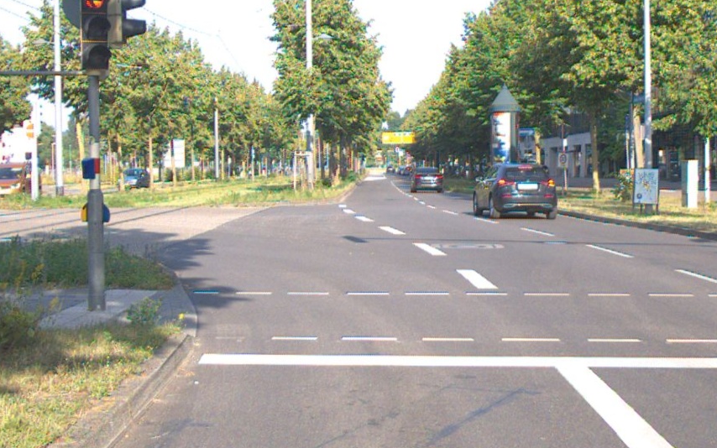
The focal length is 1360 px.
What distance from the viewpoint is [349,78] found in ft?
214

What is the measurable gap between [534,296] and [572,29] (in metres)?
28.9

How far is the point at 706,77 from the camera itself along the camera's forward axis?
36295 millimetres

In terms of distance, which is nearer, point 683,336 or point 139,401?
point 139,401

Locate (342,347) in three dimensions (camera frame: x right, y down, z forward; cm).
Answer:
(-13, 97, 1123)

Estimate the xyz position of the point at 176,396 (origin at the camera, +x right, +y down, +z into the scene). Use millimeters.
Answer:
(-1186, 1074, 8968)

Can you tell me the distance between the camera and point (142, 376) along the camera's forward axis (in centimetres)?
889

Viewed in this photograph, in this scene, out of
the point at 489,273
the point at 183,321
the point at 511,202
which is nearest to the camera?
the point at 183,321

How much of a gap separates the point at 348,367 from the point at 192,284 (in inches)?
278

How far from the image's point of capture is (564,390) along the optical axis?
30.0 ft

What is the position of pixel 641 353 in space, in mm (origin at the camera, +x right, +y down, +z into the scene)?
(2290, 999, 10939)

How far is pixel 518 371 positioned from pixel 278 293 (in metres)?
6.28

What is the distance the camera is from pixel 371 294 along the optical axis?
1576cm

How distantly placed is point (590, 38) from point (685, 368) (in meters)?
34.5

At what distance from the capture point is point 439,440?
7.57 metres

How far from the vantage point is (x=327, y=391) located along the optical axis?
9098mm

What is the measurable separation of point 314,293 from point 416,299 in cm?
135

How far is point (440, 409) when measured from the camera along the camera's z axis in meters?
8.38

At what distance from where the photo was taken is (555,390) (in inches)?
360

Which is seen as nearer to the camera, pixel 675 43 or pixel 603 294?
pixel 603 294

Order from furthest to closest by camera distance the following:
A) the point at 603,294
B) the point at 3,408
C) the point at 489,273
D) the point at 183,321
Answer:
the point at 489,273
the point at 603,294
the point at 183,321
the point at 3,408

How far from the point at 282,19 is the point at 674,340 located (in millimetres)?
54587

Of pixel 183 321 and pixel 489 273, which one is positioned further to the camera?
pixel 489 273
